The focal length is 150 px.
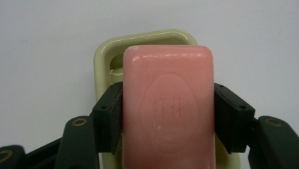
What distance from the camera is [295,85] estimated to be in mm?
148

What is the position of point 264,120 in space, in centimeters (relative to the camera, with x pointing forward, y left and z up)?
(6.5, -4.9, -1.5)

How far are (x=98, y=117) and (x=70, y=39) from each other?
0.131m

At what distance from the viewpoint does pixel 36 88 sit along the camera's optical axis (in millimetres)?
143

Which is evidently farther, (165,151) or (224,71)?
(224,71)

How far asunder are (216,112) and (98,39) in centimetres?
13.7

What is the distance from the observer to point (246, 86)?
0.147 metres

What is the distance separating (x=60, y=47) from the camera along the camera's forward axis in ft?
0.521

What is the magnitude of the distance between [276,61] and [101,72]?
17.3 centimetres

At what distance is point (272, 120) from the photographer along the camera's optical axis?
6.5cm

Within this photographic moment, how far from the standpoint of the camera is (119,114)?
77 mm

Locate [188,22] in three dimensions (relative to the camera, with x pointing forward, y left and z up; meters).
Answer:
(0.173, -0.044, 0.071)

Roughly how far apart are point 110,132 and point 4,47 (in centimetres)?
17.2

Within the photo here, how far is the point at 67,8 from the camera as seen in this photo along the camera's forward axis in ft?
0.580

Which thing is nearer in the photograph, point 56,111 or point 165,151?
point 165,151

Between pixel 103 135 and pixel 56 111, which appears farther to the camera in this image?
pixel 56 111

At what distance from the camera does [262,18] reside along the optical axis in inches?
6.95
